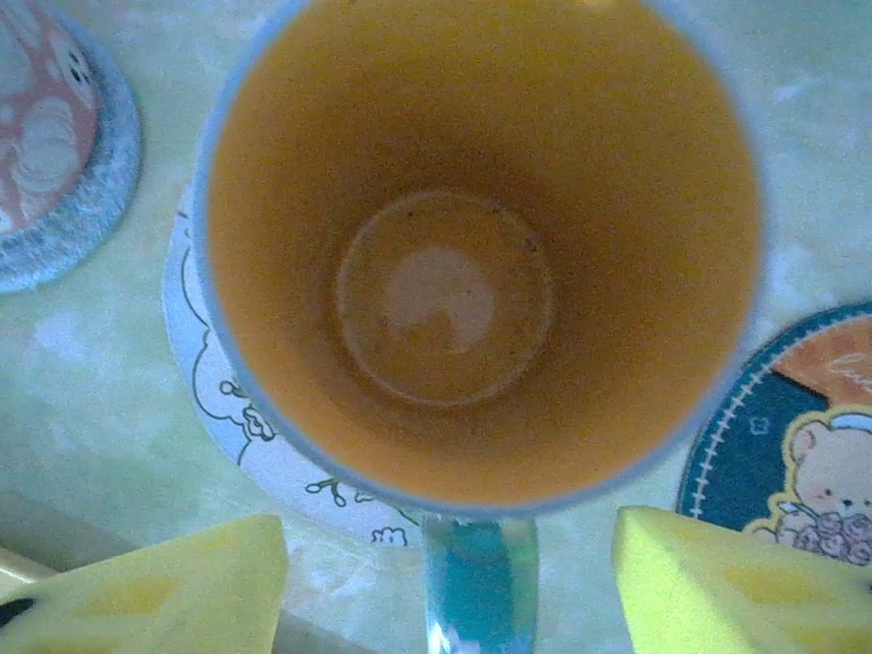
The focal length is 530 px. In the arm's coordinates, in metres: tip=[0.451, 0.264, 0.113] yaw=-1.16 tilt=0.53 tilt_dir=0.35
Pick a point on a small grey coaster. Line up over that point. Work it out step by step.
Small grey coaster: at (37, 252)
Where the gripper would land: (449, 535)
Error right in the image ≈ -0.135 m
Error up in the image ≈ 0.073 m
Image right, in the arm's axes = (cos(yaw), sin(yaw)) = (cos(-1.16), sin(-1.16)) = (0.399, -0.917)
Image up, in the arm's axes = (-sin(yaw), cos(yaw)) = (0.917, 0.399)
Move = error right * image right + error up * image up = -0.135 * (0.399, -0.917) + 0.073 * (0.917, 0.399) = (0.013, 0.153) m
Target = tip + move = (0.451, 0.264) + (0.013, 0.153) = (0.464, 0.417) m
Length of the move = sqrt(0.013^2 + 0.153^2) = 0.154 m
Lined up before the move (within 0.02 m)? 0.154 >= 0.02, so no
